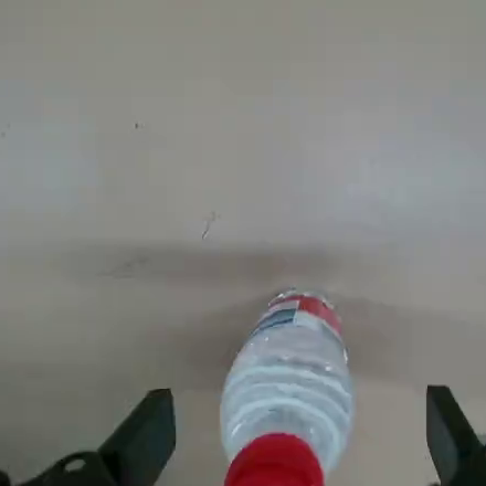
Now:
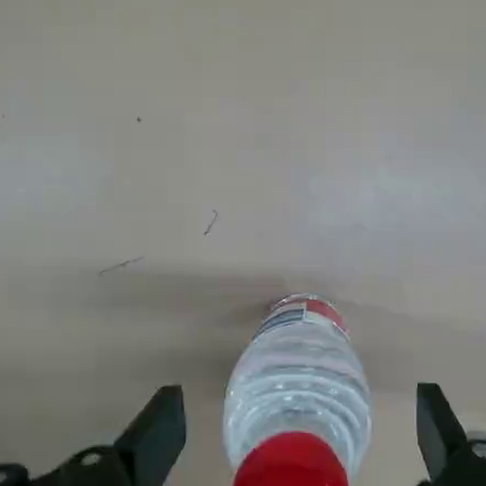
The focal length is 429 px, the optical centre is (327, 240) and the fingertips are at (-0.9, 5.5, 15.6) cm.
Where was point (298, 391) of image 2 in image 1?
[286, 393]
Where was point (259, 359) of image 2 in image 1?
[251, 361]
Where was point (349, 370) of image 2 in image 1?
[335, 373]
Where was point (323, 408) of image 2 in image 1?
[310, 406]
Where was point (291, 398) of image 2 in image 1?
[281, 396]
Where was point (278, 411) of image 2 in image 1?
[269, 409]
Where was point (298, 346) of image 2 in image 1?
[287, 350]
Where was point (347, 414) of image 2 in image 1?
[331, 416]
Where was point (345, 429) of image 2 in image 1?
[328, 430]
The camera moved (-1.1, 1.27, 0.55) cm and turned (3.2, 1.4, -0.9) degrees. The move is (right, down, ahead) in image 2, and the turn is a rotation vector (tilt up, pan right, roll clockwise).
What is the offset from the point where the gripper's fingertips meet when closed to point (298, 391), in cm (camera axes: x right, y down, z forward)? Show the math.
In image 1: (286, 393)
Lens distortion: small
Corrected for the turn = (286, 393) rotated by (-3.2, -1.4, 0.9) degrees = (272, 420)
Disparity in y = 420 − 391 = 29 px
Pixels from centre = 420 − 240 = 180 px
Depth = (focal length × move down − pixels from centre × move ahead) ÷ disparity = (429 × 1.27 − 180 × 0.55) ÷ 29 = (544.83 − 99) ÷ 29 = 445.83 ÷ 29 = 15.4 cm
Right of the camera = (x − centre x) × depth ÷ focal length = (298 − 327) × 15.4 ÷ 429 = -1.0 cm
Down from the camera = (y − centre y) × depth ÷ focal length = (391 − 240) × 15.4 ÷ 429 = 5.4 cm
Offset = (right, down, depth) − fingertips = (-1.0, 5.4, 15.4) − (-0.9, 5.5, 15.6) = (-0.1, -0.1, -0.2) cm
Between the fingers? yes
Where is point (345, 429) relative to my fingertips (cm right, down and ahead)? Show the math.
In image 1: (328, 430)
Lens distortion: small
Corrected for the turn = (328, 430) rotated by (-3.2, -1.4, 0.9) degrees = (314, 459)
Disparity in x = 314 − 345 = -31 px
Pixels from centre = 314 − 327 = -13 px
Depth = (focal length × move right − pixels from centre × move ahead) ÷ disparity = (429 × (-1.1) − (-13) × 0.55) ÷ (-31) = (-471.9 − (-7.15)) ÷ (-31) = -464.75 ÷ (-31) = 15.0 cm
Right of the camera = (x − centre x) × depth ÷ focal length = (345 − 327) × 15.0 ÷ 429 = 0.6 cm
Down from the camera = (y − centre y) × depth ÷ focal length = (429 − 240) × 15.0 ÷ 429 = 6.6 cm
Offset = (right, down, depth) − fingertips = (0.6, 6.6, 15.0) − (-0.9, 5.5, 15.6) = (1.5, 1.1, -0.6) cm
Between the fingers? maybe
